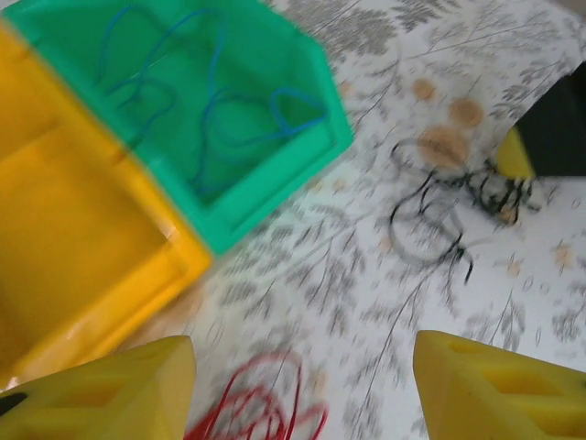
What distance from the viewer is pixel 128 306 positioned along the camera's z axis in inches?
7.36

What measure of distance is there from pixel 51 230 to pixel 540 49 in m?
0.423

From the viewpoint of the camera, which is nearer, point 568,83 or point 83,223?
point 568,83

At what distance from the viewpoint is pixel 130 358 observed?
0.078 meters

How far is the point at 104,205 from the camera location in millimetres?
241

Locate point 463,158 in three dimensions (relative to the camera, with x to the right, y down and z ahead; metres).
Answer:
(0.129, -0.048, 0.273)

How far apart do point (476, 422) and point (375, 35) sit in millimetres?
324

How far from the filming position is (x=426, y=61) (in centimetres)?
30.6

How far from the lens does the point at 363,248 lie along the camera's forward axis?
24.3 centimetres

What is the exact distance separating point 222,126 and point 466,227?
0.193 m

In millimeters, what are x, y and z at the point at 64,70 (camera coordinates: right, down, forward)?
(-123, -80, 188)

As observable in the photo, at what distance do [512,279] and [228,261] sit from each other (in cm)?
19.2

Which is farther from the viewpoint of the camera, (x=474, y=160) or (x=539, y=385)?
(x=474, y=160)

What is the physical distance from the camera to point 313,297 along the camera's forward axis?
0.230m

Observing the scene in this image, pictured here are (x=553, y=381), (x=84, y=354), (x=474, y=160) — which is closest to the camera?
(x=553, y=381)

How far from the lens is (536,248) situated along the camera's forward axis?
0.816ft

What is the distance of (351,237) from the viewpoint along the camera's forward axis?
0.245 m

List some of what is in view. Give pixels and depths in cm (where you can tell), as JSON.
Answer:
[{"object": "green bin", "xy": [316, 87], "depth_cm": 21.7}, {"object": "blue cable", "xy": [229, 119]}, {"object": "red cable", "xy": [278, 423]}]
